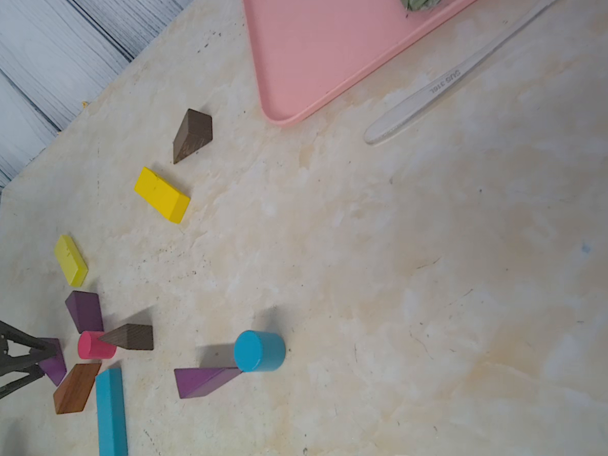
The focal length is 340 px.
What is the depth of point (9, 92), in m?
0.559
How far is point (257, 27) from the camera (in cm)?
35.0
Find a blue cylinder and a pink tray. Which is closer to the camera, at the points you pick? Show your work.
Blue cylinder: pixel (258, 348), depth ≈ 25.0 cm
Pink tray: pixel (330, 23), depth ≈ 29.4 cm
Compare the depths: 25.0 < 29.4
Answer: blue cylinder
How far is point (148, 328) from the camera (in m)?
0.371
